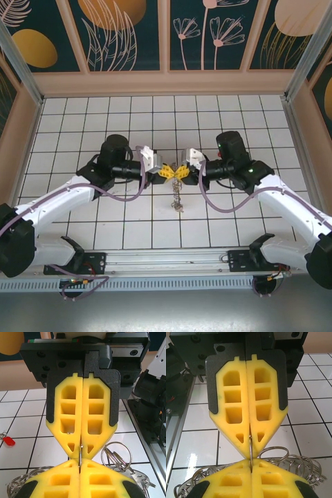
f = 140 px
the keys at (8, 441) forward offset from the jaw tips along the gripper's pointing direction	251 millimeters.
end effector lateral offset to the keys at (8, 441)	Left 205 millimeters.
